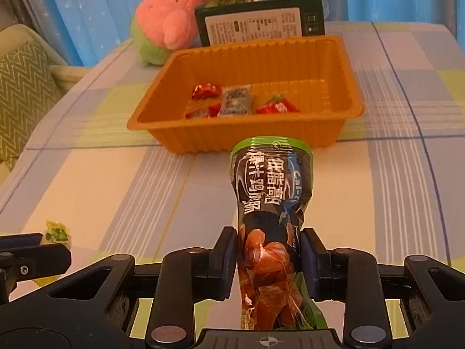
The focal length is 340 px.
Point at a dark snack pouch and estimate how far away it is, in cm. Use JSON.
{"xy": [270, 169], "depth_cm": 15.8}
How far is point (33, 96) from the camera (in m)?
1.089
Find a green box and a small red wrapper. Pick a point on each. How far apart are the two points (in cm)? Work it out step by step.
Green box: pixel (285, 8), depth ~ 49.4 cm
Small red wrapper: pixel (204, 90), depth ~ 52.0 cm
Offset in the image plane ~ 17.8 cm
Depth offset = 52.0 - 49.4 = 2.6 cm
Total distance = sqrt(offset in the image plane**2 + depth offset**2) = sqrt(17.8**2 + 2.6**2) = 18.0 cm
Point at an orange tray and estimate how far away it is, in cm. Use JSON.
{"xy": [310, 70], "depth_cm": 52.3}
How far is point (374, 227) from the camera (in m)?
0.325
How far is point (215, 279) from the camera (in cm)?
9.1
